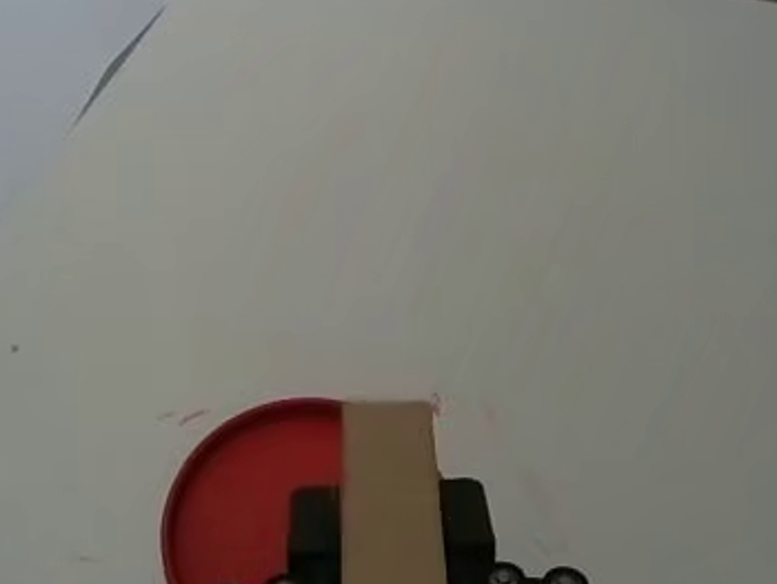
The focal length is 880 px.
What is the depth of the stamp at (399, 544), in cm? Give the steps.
Actual size ≈ 1.8 cm
Opposite edges: (342, 544), (442, 544)
Apparent size = 442 − 342 = 100 px
Depth = focal length × actual size / apparent size = 880 × 1.8 / 100 = 15.8 cm
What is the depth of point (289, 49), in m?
0.302
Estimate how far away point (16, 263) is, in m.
0.241
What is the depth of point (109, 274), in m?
0.241
